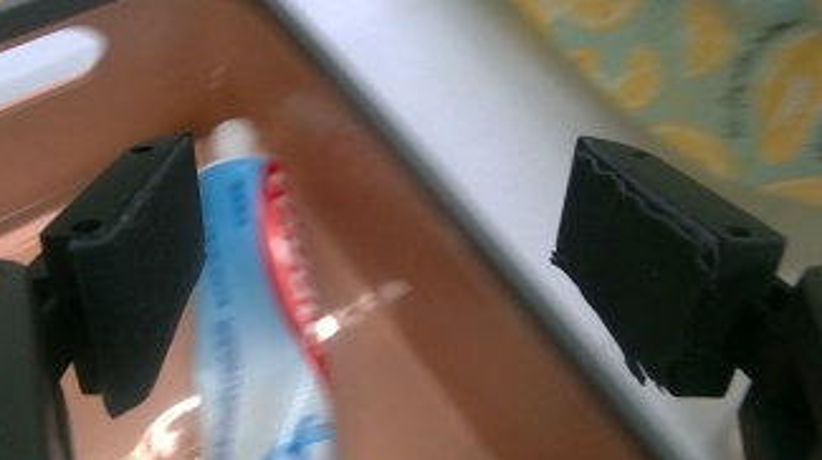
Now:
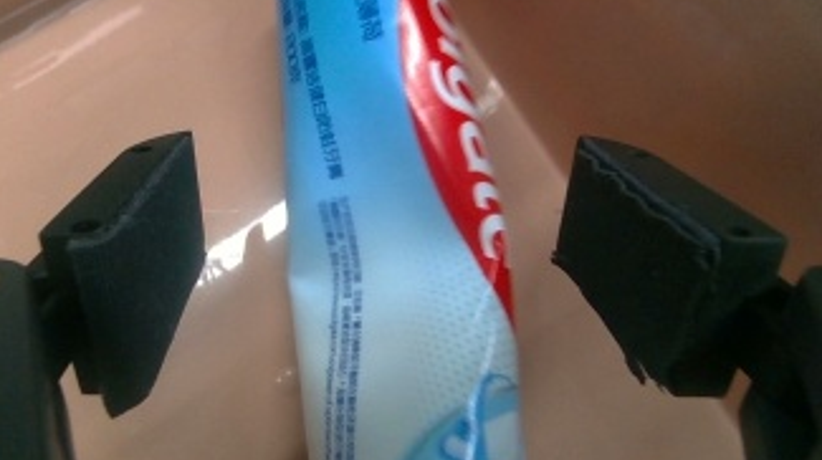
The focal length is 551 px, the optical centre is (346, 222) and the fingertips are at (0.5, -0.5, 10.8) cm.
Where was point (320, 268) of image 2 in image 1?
[211, 366]
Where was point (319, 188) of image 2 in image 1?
[214, 314]
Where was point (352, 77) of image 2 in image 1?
[232, 247]
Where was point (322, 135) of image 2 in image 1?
[214, 281]
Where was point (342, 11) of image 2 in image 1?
[227, 210]
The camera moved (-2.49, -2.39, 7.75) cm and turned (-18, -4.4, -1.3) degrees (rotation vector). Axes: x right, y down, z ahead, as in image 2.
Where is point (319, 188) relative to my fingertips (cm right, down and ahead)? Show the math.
Same point in image 1: (214, 314)
Lens distortion: small
Without the rotation = (214, 314) rotated by (18, 4.4, 1.3) degrees = (258, 137)
Parallax in x = 258 - 319 = -61 px
Pixels from centre = 258 - 346 = -88 px
Depth = (focal length * move right - pixels from centre * move ahead) / parallax = (551 * (-2.49) - (-88) * 7.75) / (-61) = (-1371.99 - (-682)) / (-61) = -689.99 / (-61) = 11.3 cm
Right of the camera = (x - centre x) * depth / focal length = (319 - 346) * 11.3 / 551 = -0.6 cm
Down from the camera = (y - centre y) * depth / focal length = (188 - 222) * 11.3 / 551 = -0.7 cm
Offset = (right, down, depth) - fingertips = (-0.6, -0.7, 11.3) - (0.5, -0.5, 10.8) = (-1.1, -0.2, 0.5) cm
Is that point where the fingertips would close? maybe
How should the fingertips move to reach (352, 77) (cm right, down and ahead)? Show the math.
Same point in image 1: (232, 247)
Lens distortion: small
Without the rotation = (232, 247) rotated by (18, 4.4, 1.3) degrees = (274, 69)
Parallax in x = 274 - 352 = -78 px
Pixels from centre = 274 - 346 = -72 px
Depth = (focal length * move right - pixels from centre * move ahead) / parallax = (551 * (-2.49) - (-72) * 7.75) / (-78) = (-1371.99 - (-558)) / (-78) = -813.99 / (-78) = 10.4 cm
Right of the camera = (x - centre x) * depth / focal length = (352 - 346) * 10.4 / 551 = 0.1 cm
Down from the camera = (y - centre y) * depth / focal length = (77 - 222) * 10.4 / 551 = -2.7 cm
Offset = (right, down, depth) - fingertips = (0.1, -2.7, 10.4) - (0.5, -0.5, 10.8) = (-0.4, -2.2, -0.4) cm
Is that point where the fingertips would close? no
